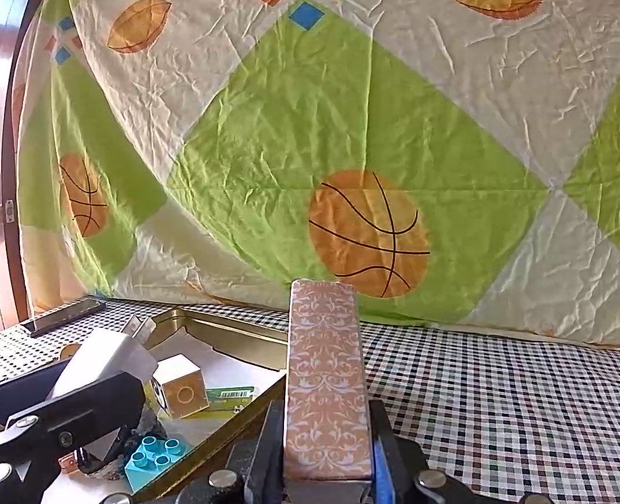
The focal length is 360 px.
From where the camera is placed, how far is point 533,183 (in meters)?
0.368

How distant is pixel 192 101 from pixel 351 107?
0.229 m

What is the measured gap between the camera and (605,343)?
35.6 cm

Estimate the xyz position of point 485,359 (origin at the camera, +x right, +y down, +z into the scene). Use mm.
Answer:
(207, 119, 365)

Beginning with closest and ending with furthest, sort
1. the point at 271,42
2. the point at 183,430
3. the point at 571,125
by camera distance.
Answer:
1. the point at 183,430
2. the point at 571,125
3. the point at 271,42

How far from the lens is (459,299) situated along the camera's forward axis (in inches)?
16.34

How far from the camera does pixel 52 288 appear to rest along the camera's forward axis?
24.99 inches

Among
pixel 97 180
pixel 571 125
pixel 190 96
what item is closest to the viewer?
pixel 571 125

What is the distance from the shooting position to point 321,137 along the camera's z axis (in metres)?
0.430

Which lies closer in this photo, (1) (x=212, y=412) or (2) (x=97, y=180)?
(1) (x=212, y=412)

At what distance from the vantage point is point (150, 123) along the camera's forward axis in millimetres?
491

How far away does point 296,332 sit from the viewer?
0.381ft

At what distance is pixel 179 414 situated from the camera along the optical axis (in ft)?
0.698

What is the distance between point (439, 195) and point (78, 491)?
0.452m

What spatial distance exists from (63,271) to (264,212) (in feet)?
1.652

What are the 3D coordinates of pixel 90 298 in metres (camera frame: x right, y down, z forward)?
(-0.420, 0.070, 0.583)

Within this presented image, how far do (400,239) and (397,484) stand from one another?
14.73 inches

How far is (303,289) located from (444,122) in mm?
350

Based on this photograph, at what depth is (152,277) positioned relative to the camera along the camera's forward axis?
0.556m

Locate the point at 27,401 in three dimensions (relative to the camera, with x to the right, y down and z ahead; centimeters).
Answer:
(-12.0, 5.4, 10.3)

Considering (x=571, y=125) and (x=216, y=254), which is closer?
(x=571, y=125)

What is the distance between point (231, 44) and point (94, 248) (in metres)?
0.406

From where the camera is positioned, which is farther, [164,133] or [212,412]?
[164,133]
